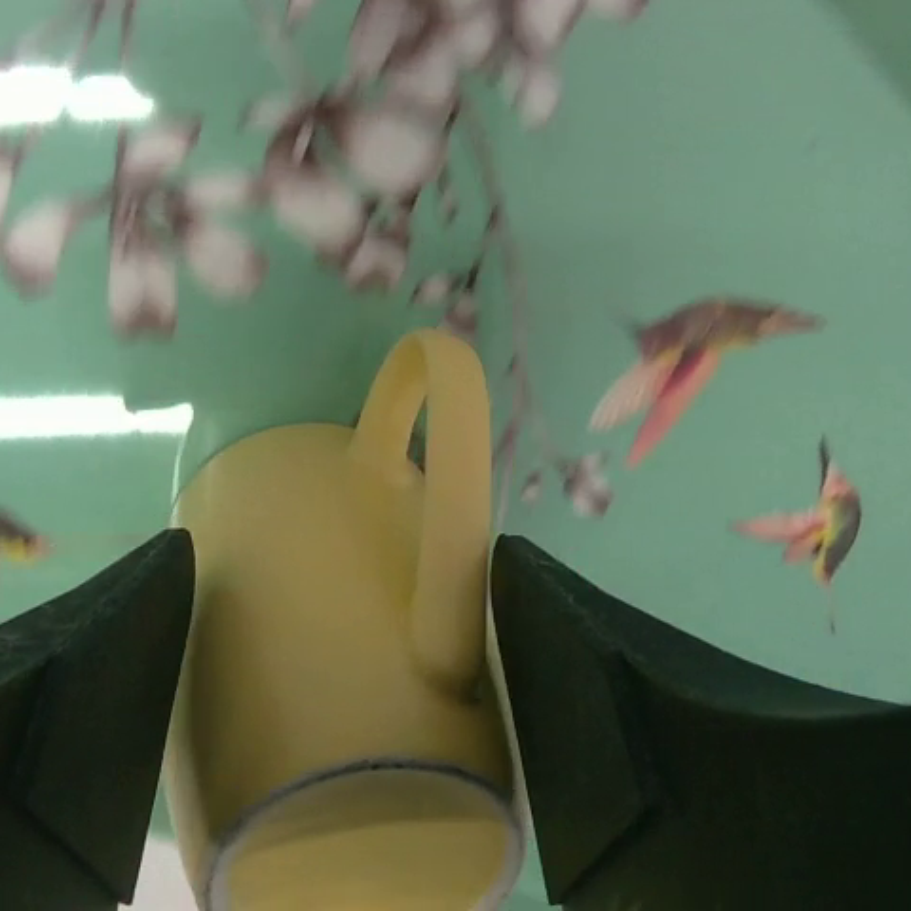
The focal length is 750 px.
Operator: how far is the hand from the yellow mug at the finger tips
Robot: 4.7 centimeters.
